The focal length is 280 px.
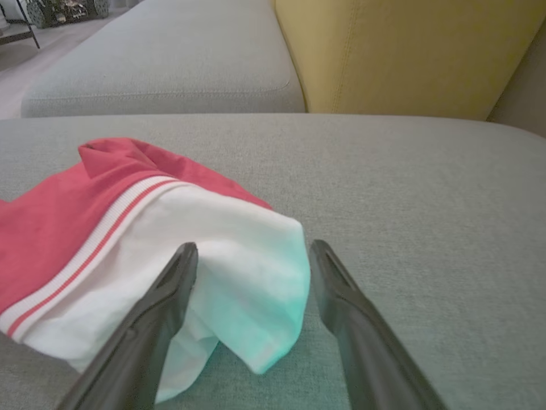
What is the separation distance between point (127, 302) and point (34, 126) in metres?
0.349

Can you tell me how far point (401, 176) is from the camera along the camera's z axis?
0.858 feet

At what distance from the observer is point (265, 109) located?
53.4cm

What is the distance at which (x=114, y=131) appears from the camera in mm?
309

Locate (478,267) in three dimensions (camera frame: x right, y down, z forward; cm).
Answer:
(13.7, 4.2, 19.2)

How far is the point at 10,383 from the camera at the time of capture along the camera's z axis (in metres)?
0.121

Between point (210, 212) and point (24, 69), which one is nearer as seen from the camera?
point (210, 212)

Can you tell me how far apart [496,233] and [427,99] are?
0.342 metres

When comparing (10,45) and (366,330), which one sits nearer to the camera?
(366,330)

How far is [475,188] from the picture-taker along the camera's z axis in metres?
0.257

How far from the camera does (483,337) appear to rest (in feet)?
0.518

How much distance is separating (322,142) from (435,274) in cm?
16.8

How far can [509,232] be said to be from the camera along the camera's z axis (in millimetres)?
220

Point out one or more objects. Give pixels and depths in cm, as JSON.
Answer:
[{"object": "white cloth", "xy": [249, 273], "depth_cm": 11.7}]

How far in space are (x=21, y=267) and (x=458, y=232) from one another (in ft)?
0.901

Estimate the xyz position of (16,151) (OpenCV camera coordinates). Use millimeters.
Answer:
(-269, -57, 271)

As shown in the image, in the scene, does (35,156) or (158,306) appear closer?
(158,306)

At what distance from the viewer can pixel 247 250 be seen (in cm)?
12.2
